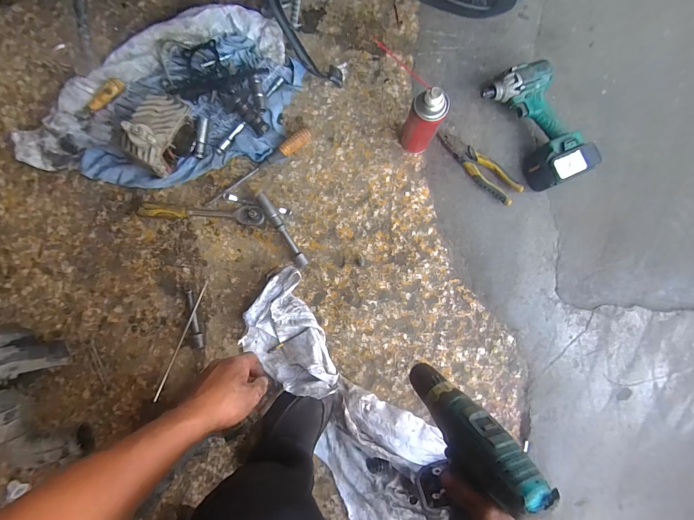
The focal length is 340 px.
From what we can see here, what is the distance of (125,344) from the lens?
0.665 meters

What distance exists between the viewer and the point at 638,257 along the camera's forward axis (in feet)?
2.386

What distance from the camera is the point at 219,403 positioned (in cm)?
38.7

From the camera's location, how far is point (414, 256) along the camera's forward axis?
67.8cm

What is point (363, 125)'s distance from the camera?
698 millimetres

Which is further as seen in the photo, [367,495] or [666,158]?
[666,158]

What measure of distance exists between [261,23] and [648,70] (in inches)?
32.08

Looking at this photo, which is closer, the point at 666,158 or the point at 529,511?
the point at 529,511

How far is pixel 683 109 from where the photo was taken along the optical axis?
2.407 feet

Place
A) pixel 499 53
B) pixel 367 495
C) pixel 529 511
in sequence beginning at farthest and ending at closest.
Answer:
1. pixel 499 53
2. pixel 367 495
3. pixel 529 511

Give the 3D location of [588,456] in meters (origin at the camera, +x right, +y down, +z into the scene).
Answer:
(0.474, 0.386, 0.669)

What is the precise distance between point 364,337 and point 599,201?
1.829 ft

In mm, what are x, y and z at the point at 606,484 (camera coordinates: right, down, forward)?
(514, 446, 676)

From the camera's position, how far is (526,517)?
29.4 centimetres

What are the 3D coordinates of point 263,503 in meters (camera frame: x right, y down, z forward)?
(-0.067, 0.196, 0.274)

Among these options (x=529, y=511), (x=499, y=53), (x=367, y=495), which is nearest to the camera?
(x=529, y=511)

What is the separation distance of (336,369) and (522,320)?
37.7 cm

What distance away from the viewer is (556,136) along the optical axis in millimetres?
656

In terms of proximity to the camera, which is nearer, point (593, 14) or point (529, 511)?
point (529, 511)

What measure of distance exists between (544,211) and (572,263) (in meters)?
0.119

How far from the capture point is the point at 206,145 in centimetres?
68.5

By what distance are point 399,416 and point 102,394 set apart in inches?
22.33

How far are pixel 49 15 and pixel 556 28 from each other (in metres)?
1.054
